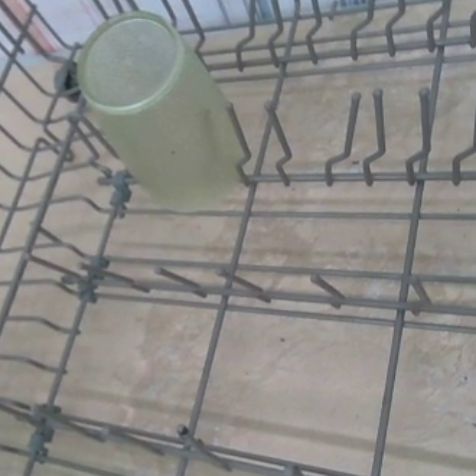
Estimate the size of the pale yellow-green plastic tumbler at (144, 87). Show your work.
Physical size ≈ 12.9 cm
Edges: (101, 25), (221, 196)
Apparent size = √((221 − 101)² + (196 − 25)²) = 209 px
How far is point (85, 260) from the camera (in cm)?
46.7
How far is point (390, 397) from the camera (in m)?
0.306
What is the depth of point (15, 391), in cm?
44.1
